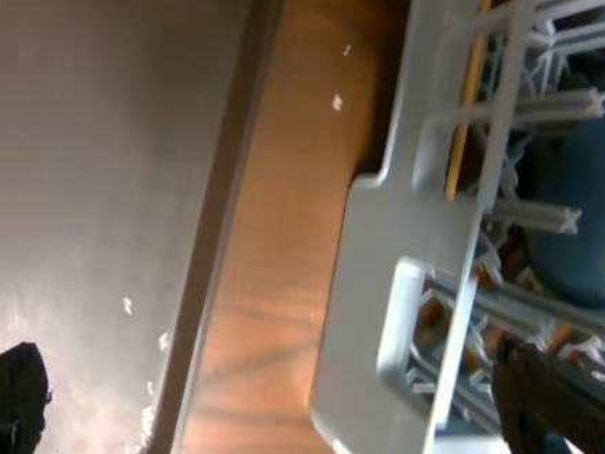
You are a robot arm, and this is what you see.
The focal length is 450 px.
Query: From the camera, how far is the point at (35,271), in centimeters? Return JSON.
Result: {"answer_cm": 22.3}
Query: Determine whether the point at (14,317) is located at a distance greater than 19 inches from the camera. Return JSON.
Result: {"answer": false}
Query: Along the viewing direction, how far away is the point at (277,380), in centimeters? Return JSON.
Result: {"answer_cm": 28.6}
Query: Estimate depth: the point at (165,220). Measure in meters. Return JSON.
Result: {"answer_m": 0.243}
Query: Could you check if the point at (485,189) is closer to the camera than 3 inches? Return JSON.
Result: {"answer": false}
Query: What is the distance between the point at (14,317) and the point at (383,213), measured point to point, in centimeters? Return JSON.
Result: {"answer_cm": 20.2}
